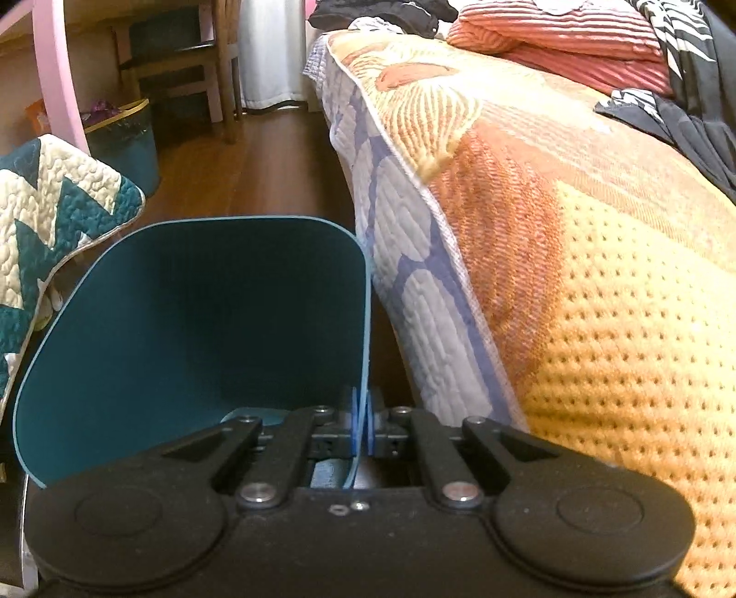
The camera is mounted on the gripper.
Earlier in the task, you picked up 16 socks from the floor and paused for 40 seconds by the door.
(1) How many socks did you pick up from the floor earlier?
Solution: You picked up 16 socks from the floor.
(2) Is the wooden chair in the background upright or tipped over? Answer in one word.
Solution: Upright
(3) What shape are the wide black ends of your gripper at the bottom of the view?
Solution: They are rounded, like discs.
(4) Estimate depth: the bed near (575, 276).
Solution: That's 84 millimetres.
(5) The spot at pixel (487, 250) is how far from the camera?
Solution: 118 millimetres or so.
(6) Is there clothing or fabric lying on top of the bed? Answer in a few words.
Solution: Yes, there is.
